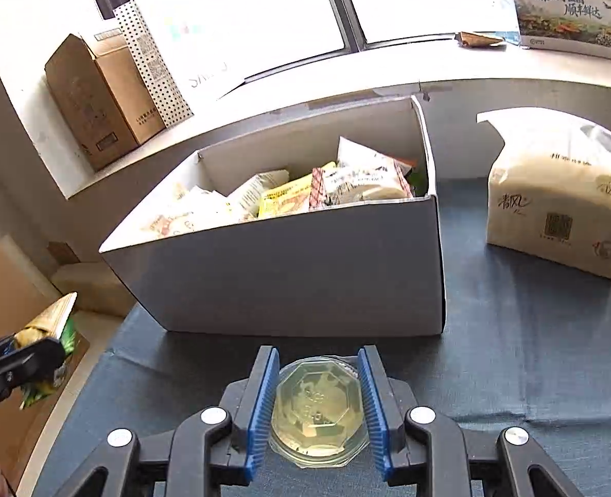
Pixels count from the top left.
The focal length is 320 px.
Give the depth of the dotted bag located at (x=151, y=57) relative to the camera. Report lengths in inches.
25.1 in
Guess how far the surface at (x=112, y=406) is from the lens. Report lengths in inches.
10.3 in
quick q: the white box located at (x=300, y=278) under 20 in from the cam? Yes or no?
yes
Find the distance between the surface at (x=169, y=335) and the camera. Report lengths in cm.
31.9 cm
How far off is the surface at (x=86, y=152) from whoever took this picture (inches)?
29.6 in
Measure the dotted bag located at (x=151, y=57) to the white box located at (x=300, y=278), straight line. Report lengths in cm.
78.2 cm
